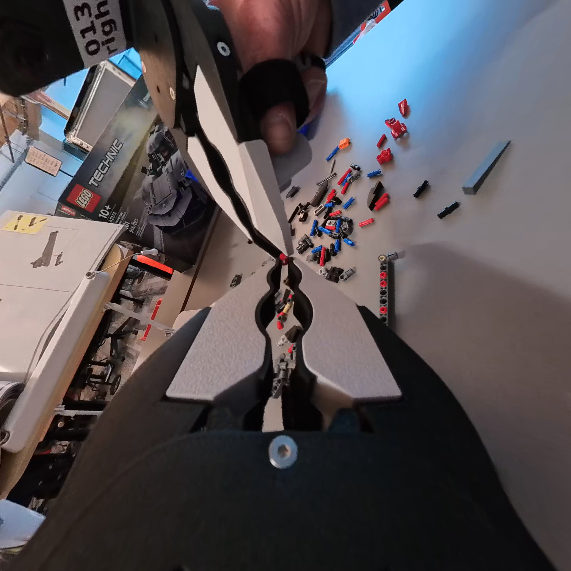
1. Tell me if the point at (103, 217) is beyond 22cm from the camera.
yes
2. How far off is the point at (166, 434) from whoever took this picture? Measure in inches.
Roughly 2in.
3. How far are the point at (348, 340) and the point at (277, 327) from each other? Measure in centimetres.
approx 22cm
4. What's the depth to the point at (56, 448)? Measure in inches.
About 133in.
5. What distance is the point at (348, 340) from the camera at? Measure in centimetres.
That's 8cm.
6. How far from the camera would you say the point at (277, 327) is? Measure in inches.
Somewhere near 12in.
